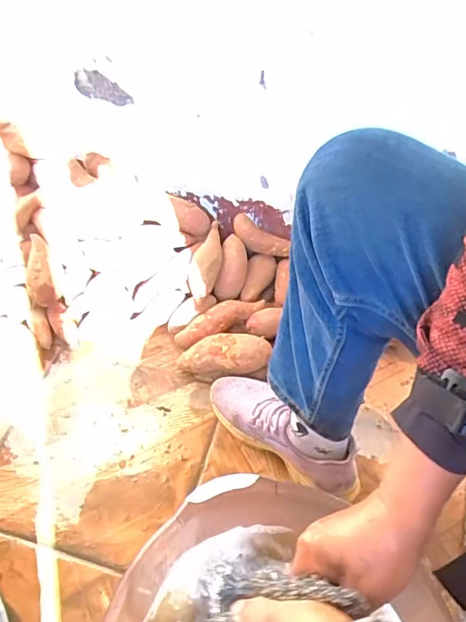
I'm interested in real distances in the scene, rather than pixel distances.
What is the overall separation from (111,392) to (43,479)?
0.530ft

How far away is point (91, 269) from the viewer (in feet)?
2.889

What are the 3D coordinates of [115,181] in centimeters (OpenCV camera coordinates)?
(-22.3, -24.7, 92.3)

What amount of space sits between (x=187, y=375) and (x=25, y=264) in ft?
1.194

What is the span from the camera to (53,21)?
68.7 cm

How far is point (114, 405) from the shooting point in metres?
0.764

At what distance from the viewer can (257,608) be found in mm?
328

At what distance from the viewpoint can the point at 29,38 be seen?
73.5cm

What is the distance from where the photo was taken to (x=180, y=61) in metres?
0.667

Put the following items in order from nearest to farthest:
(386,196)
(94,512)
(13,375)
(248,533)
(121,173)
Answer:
1. (386,196)
2. (248,533)
3. (94,512)
4. (13,375)
5. (121,173)

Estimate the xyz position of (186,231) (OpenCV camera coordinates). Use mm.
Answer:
(-85, -146, 896)

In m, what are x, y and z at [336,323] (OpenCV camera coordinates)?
(0.102, 0.013, 0.474)

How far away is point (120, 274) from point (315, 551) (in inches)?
25.60

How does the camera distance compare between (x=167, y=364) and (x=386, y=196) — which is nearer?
(x=386, y=196)

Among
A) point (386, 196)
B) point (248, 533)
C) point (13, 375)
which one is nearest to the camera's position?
point (386, 196)

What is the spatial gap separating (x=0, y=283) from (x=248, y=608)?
2.435ft

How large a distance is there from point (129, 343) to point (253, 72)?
490mm

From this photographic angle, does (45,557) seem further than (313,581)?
Yes

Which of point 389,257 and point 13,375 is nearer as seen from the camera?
point 389,257

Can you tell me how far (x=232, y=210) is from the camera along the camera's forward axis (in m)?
0.928

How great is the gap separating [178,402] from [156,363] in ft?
0.290

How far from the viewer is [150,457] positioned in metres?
0.718

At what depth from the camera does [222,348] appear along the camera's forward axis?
2.559 ft
